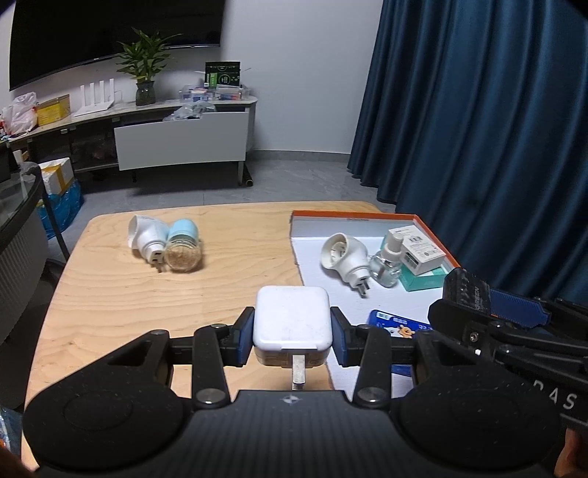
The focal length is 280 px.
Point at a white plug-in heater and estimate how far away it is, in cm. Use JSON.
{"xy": [344, 259], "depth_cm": 33.2}
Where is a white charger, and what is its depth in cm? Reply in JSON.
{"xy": [292, 318], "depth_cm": 13.1}
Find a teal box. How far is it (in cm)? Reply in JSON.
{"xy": [423, 281], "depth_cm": 34.4}
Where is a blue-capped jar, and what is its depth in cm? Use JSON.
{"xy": [183, 246], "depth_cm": 31.7}
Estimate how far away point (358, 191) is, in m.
1.484
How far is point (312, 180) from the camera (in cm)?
149.8
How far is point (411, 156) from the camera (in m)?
1.187
